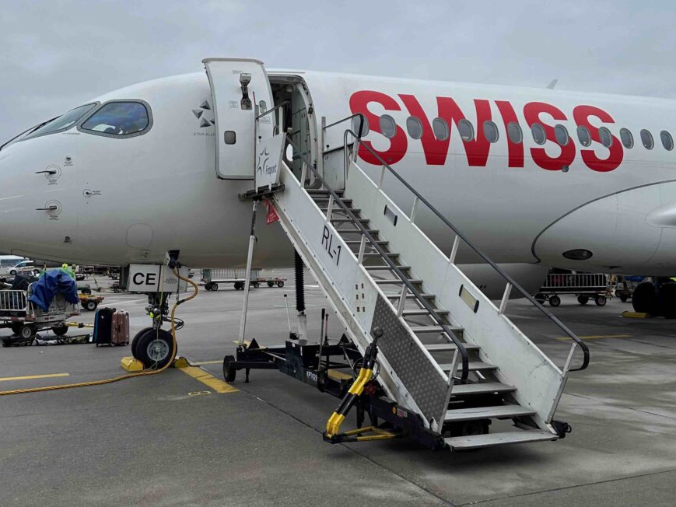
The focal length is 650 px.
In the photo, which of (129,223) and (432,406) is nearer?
(432,406)

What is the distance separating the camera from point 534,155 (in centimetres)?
1051

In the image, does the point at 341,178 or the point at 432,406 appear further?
the point at 341,178

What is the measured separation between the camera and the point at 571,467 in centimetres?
505

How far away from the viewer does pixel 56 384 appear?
862 centimetres

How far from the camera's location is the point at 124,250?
8.66 metres

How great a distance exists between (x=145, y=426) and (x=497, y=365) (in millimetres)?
3382

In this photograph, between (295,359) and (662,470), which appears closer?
(662,470)

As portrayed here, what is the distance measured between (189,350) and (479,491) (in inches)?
327

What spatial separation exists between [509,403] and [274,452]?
2.05 meters

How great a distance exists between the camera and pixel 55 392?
8052 millimetres

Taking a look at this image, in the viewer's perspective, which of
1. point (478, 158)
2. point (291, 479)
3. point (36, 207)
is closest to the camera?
point (291, 479)

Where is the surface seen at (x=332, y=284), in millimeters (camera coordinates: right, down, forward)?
(-56, 311, 6619)

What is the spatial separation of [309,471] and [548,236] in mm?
7363

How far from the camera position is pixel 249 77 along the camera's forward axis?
8328 millimetres

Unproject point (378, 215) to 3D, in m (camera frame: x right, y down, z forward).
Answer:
(0.46, -0.44, 7.48)

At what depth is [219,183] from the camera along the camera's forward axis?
28.4ft

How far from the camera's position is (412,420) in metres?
5.15

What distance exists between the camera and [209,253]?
921 cm

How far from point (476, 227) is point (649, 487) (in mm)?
5950

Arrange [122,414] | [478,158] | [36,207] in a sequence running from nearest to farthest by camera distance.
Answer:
[122,414], [36,207], [478,158]

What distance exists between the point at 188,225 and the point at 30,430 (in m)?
3.34

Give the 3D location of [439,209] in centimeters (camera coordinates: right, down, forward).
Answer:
(150, -66, 978)
